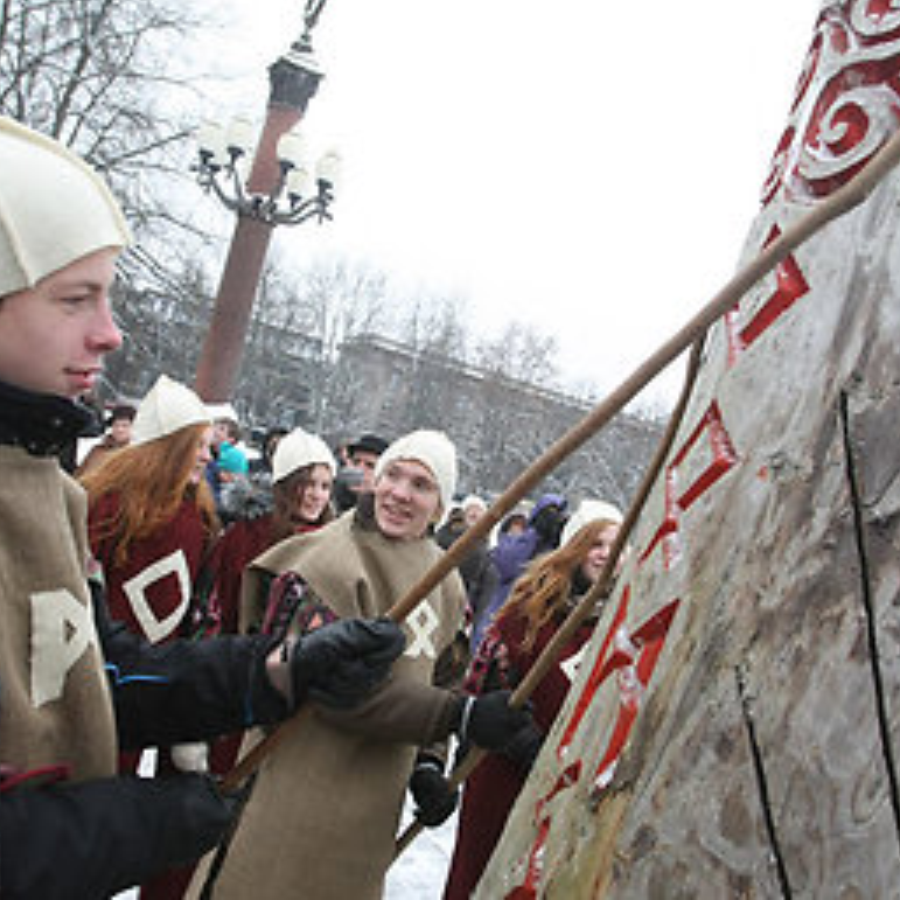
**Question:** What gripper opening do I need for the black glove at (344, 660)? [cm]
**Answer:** 11 centimeters

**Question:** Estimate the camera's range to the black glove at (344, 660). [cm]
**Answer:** 176 centimeters

